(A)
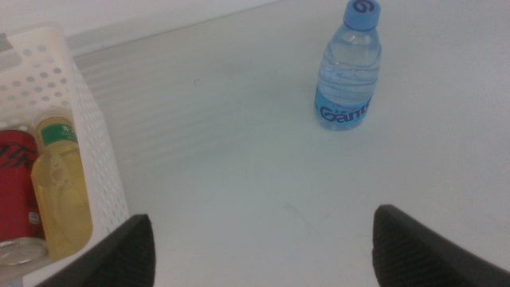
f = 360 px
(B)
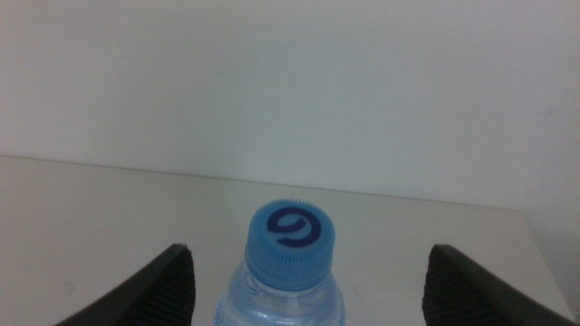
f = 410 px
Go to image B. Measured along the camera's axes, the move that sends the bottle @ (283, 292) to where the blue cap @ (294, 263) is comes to 0.4 centimetres to the right, 1.1 centimetres up and 0.3 centimetres back.
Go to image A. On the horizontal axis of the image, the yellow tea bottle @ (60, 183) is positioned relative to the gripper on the left.
